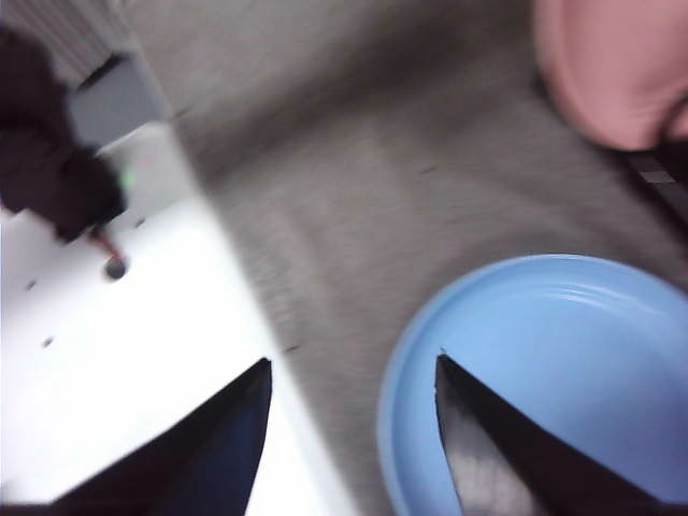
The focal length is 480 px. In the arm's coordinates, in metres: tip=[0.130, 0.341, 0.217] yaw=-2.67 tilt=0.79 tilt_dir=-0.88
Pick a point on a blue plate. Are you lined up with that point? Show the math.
Blue plate: at (548, 376)
Where the gripper would land, going straight down: (416, 421)
Error right in the image ≈ 0.078 m
Error up in the image ≈ 0.025 m
Image right, in the arm's axes = (cos(yaw), sin(yaw)) = (cos(-2.67), sin(-2.67)) = (-0.891, -0.454)
Image up, in the arm's axes = (-sin(yaw), cos(yaw)) = (0.454, -0.891)
Move = error right × image right + error up × image up = 0.078 × (-0.891, -0.454) + 0.025 × (0.454, -0.891) = (-0.058, -0.058) m
Target = tip + move = (0.130, 0.341) + (-0.058, -0.058) = (0.072, 0.283) m
Distance to move = √((-0.058)² + (-0.058)²) = 0.082 m
Lined up (within 0.02 m)? 0.082 ≥ 0.02, so no
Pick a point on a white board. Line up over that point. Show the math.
White board: at (140, 367)
Where the gripper would land, going straight down: (416, 421)
Error right in the image ≈ -0.188 m
Error up in the image ≈ 0.037 m
Image right, in the arm's axes = (cos(yaw), sin(yaw)) = (cos(-2.67), sin(-2.67)) = (-0.891, -0.454)
Image up, in the arm's axes = (-sin(yaw), cos(yaw)) = (0.454, -0.891)
Move = error right × image right + error up × image up = -0.188 × (-0.891, -0.454) + 0.037 × (0.454, -0.891) = (0.184, 0.052) m
Target = tip + move = (0.130, 0.341) + (0.184, 0.052) = (0.314, 0.393) m
Distance to move = √(0.184² + 0.052²) = 0.191 m
Lined up to begin with (within 0.02 m)? 0.191 ≥ 0.02, so no
